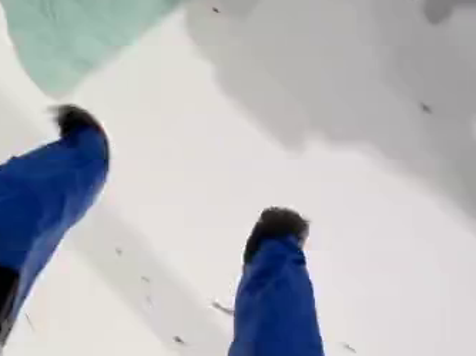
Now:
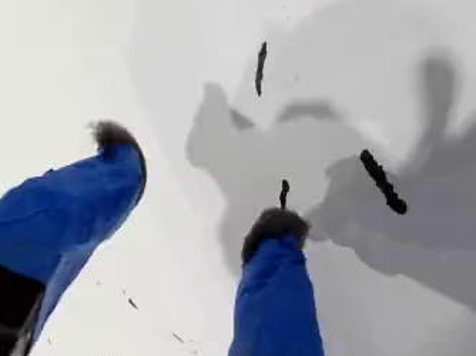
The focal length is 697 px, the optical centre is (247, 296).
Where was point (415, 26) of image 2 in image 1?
out of view
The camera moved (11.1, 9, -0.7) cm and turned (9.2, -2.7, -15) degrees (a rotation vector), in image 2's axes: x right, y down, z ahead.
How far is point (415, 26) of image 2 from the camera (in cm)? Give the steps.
Match in image 1: out of view, so can't triangulate
Estimated depth ≈ 14.1 cm
